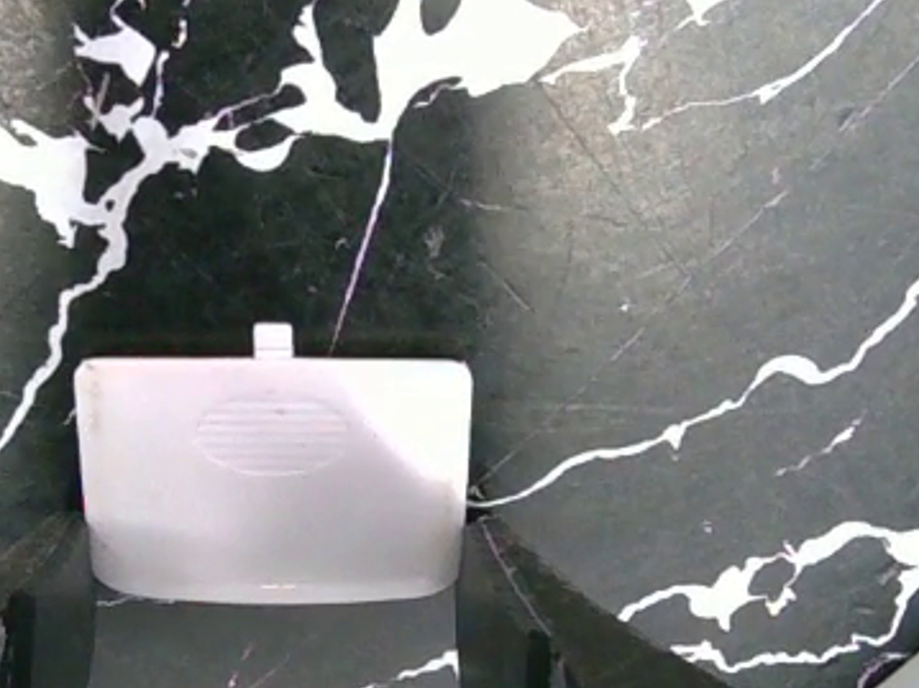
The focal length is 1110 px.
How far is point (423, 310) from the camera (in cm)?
13.6
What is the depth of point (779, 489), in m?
0.150
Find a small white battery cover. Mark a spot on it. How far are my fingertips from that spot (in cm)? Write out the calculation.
Where the fingertips would meet: at (275, 539), depth: about 14.9 cm
Small white battery cover: at (277, 479), depth: about 14.0 cm
Ahead = object depth - fingertip depth = 14.0 - 14.9 = -0.9 cm
Right of the fingertips: about 0.1 cm
Down from the fingertips: about -0.9 cm
Total distance = sqrt(ahead^2 + right^2 + down^2) = sqrt((-0.9)^2 + 0.1^2 + (-0.9)^2) = 1.3 cm
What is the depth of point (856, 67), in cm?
12.3
